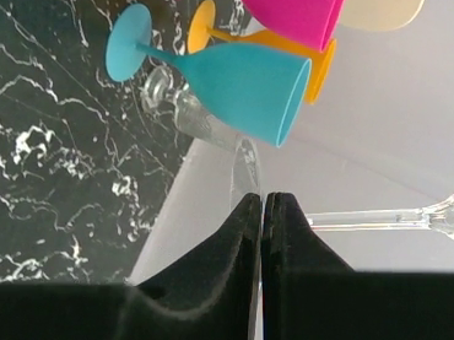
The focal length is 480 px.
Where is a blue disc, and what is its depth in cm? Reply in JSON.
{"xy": [133, 28], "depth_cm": 44.3}
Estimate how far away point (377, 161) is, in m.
0.787
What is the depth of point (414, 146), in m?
0.793
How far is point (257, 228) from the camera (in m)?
0.108
